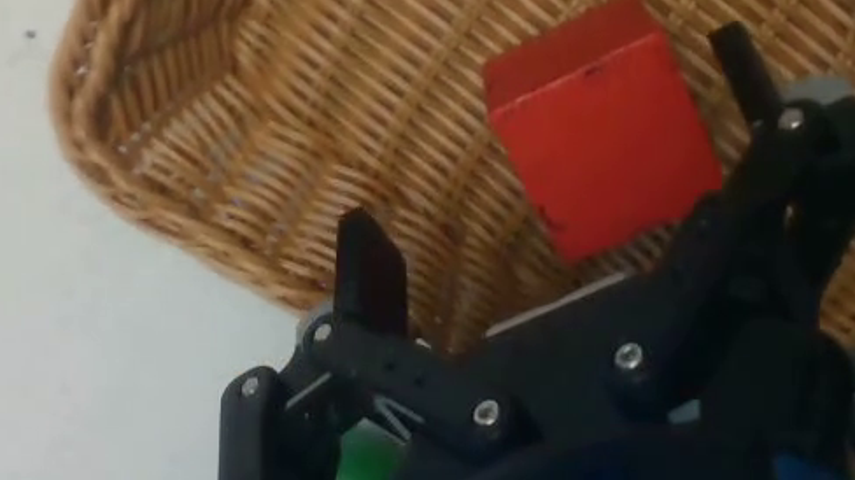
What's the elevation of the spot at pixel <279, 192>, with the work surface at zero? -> 1.2 inches
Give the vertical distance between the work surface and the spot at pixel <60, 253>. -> 0.0 inches
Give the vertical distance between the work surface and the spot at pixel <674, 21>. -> 0.6 inches
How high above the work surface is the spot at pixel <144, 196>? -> 2.2 inches
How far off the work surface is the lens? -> 13.2 inches
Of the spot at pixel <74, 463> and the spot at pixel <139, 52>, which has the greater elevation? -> the spot at pixel <139, 52>
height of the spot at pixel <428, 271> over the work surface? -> 1.3 inches
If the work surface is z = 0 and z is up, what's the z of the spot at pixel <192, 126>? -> 1.2 inches
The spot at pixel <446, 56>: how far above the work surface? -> 0.6 inches
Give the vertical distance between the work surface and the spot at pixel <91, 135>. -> 2.3 inches
